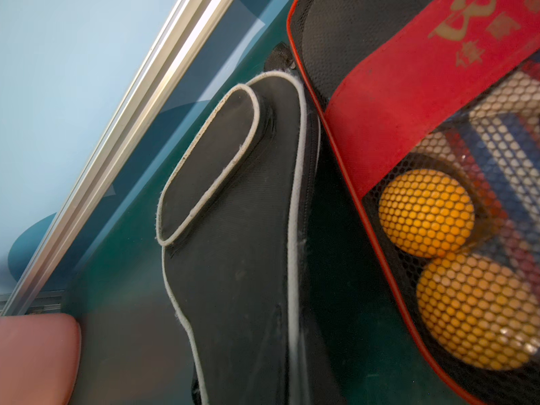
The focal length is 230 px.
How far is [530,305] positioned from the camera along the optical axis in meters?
0.077

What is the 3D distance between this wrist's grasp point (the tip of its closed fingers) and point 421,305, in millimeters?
63

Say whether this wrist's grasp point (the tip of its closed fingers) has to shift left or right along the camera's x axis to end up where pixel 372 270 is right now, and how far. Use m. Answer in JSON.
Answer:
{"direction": "right", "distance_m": 0.057}

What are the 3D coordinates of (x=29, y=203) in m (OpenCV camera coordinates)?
(-0.405, 0.001, 0.405)

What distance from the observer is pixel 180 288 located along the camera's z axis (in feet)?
0.634

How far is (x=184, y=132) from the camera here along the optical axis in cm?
32.6

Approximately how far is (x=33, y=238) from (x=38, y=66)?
0.359 meters

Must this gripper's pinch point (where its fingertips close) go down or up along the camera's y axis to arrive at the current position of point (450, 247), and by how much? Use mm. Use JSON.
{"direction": "up", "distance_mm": 29}

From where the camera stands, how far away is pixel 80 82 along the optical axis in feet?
0.921

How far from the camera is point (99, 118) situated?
32.0 cm

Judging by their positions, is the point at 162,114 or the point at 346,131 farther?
the point at 162,114

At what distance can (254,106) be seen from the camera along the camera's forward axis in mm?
164

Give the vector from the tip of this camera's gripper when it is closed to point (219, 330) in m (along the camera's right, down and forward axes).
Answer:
(-0.039, 0.032, 0.059)

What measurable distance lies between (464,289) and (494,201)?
3.5 centimetres

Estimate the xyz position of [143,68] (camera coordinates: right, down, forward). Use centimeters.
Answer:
(-14.5, -14.5, 26.4)

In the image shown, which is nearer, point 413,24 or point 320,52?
point 413,24

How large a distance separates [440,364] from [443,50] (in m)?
0.131

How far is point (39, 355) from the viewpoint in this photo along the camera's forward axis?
383 mm

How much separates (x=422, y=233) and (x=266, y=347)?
80 mm

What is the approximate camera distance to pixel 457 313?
0.295 feet

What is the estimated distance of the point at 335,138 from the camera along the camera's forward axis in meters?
0.135

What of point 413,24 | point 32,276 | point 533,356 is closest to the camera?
point 533,356

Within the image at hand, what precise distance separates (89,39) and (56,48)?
0.036 m

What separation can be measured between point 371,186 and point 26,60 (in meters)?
0.370

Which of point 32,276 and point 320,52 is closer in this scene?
point 320,52

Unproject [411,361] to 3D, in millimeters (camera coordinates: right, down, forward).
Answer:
(73, 76, 115)

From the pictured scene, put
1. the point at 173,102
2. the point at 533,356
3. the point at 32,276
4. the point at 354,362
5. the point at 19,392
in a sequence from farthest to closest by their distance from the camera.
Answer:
the point at 32,276
the point at 19,392
the point at 173,102
the point at 354,362
the point at 533,356
